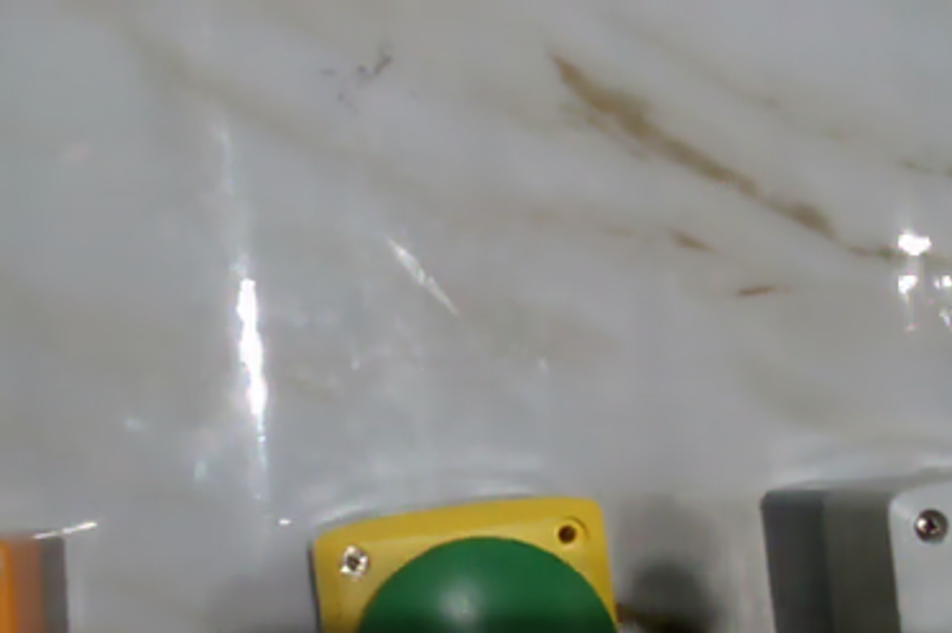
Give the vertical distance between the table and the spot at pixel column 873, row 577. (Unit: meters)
About 0.061 metres
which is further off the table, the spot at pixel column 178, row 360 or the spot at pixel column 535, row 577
The spot at pixel column 535, row 577
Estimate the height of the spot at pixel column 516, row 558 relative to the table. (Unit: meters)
About 0.084 metres
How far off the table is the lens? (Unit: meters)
About 0.337 metres
